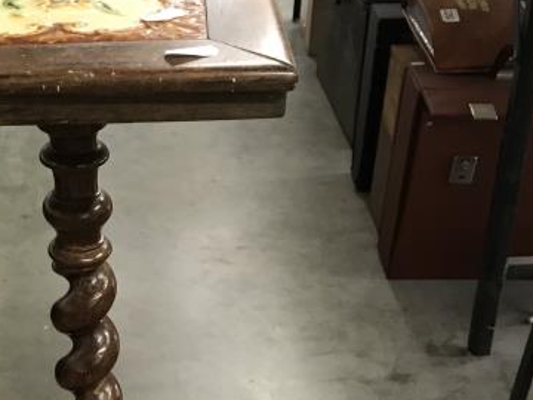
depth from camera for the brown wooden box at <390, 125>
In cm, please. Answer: Around 257.4 centimetres.
